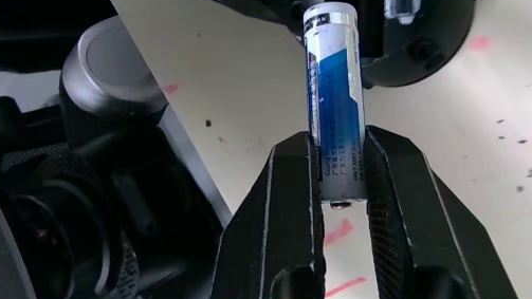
From the image, estimate how long the battery really is. Measure in centimeters. Digits only.

4.8

Set the gripper width for the battery: how wide is it, in centimeters? Digits only.

1.2

What's the range from the camera to the battery, in centimeters? Digits only.

9.0

